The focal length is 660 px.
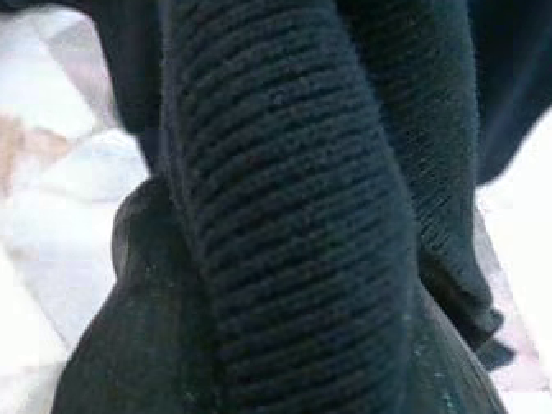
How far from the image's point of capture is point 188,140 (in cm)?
6.0

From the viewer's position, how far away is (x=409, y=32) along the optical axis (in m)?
0.07

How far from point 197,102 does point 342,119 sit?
1.3 cm

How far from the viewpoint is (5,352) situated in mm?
776

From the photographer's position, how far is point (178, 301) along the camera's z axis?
6.5 cm

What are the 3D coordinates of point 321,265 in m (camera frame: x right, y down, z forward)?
(0.004, 0.005, 0.055)

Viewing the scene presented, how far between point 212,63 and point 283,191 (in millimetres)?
13

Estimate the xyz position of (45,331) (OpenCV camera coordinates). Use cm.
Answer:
(-28.5, 15.4, 78.9)

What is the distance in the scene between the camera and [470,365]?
0.07 m

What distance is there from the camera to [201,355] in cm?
6.2

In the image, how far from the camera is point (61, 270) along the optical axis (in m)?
0.82

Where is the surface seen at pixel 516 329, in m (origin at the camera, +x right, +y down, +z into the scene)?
(0.275, 0.142, 0.803)

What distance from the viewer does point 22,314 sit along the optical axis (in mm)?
796

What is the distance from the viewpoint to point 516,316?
2.655ft

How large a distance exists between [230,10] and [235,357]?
30mm

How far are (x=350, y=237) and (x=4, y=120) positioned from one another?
3.126 feet

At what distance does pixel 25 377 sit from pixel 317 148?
79.8cm
